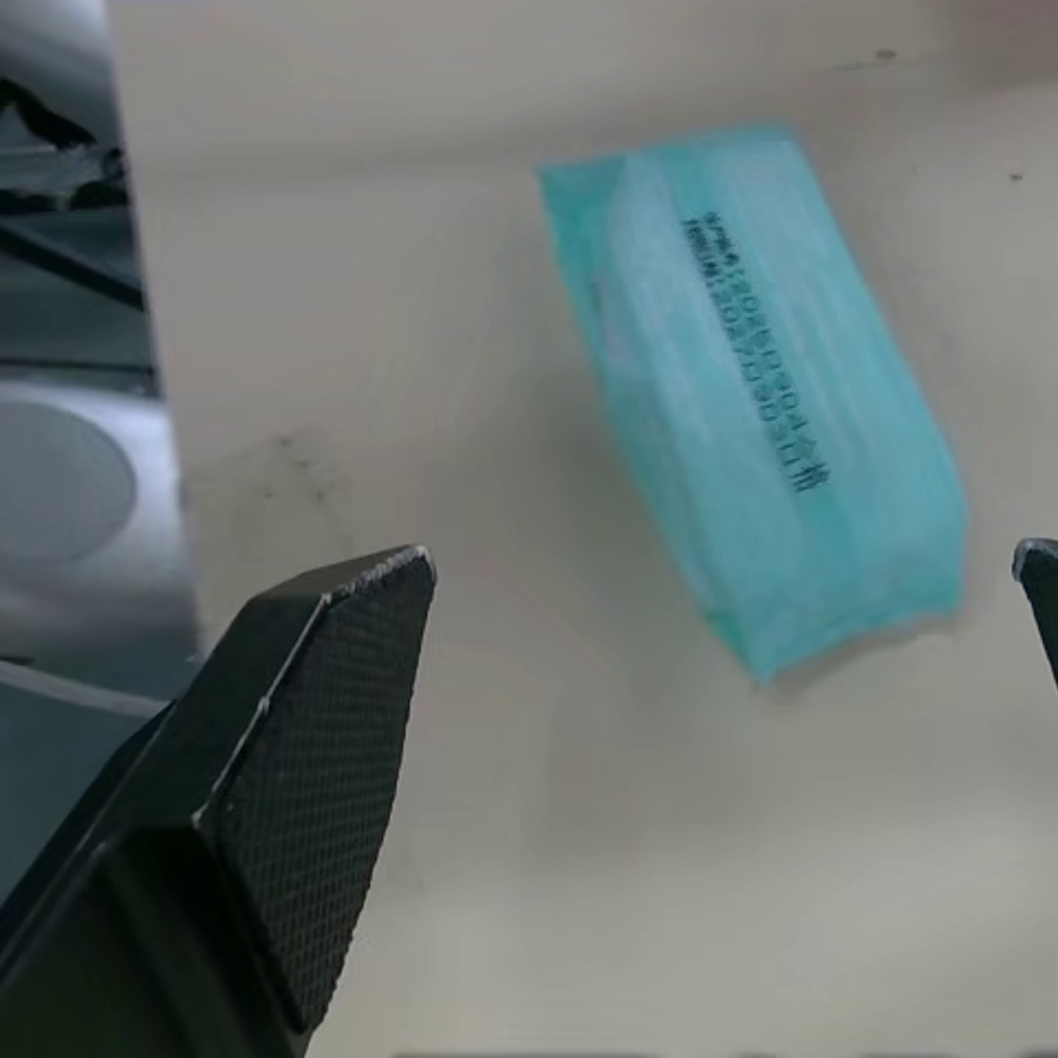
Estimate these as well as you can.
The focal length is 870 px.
Is the packet more than 70 millimeters in width? Answer yes or no.
Answer: No.
I'd like the distance from the camera to the packet. A rough figure will do.
Answer: 132 millimeters.
So how long's the packet? A rough figure will do.
Answer: 88 millimeters.
